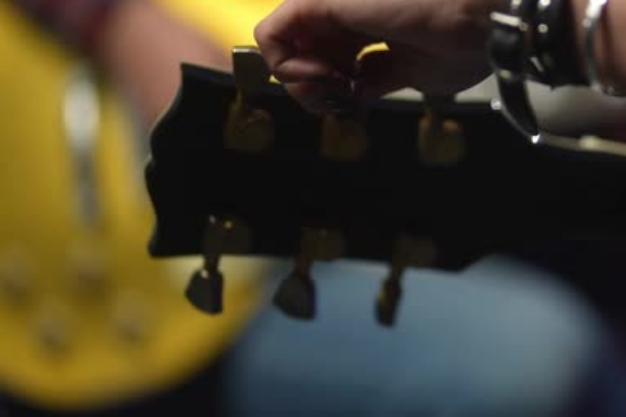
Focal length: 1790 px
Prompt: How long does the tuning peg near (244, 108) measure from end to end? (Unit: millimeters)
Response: Approximately 48 mm.

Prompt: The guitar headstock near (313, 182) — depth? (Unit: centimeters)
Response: That's 85.6 cm.

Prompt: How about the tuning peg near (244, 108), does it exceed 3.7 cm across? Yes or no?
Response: No

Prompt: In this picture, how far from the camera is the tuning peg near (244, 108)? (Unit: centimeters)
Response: 80.6 cm or so.

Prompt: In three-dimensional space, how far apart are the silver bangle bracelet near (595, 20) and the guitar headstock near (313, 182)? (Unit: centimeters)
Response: That's roughly 20.7 cm.

